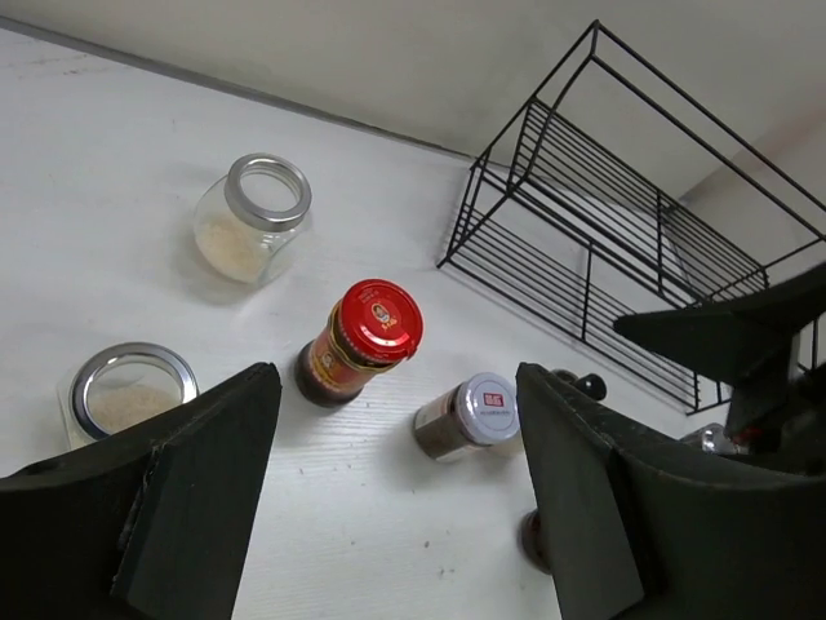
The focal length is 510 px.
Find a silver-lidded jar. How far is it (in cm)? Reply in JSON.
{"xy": [474, 416], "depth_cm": 42.0}
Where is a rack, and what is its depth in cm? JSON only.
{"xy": [633, 225], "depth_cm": 82.0}
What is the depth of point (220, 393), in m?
0.115
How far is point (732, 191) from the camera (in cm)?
90.7
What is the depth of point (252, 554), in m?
0.383
